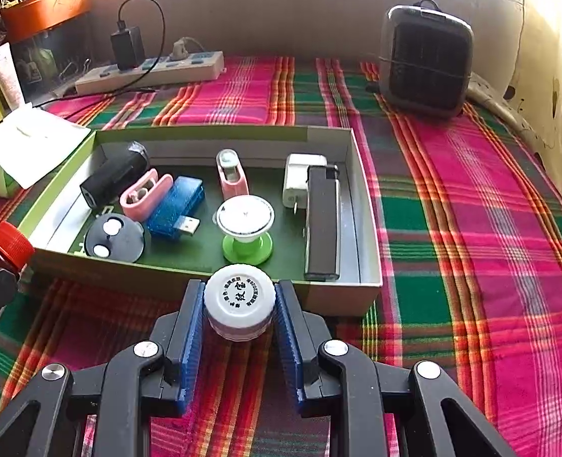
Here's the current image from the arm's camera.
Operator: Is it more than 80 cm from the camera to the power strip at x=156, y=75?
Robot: no
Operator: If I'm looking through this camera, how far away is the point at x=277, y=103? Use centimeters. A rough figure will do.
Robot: 36
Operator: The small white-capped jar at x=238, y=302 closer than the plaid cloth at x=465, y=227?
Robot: yes
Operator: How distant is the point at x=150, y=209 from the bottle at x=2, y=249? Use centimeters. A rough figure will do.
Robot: 12
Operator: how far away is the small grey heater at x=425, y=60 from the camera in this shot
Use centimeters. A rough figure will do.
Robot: 30
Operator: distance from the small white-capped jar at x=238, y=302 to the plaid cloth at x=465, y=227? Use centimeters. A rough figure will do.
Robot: 21
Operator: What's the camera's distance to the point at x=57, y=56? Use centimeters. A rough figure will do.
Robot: 45
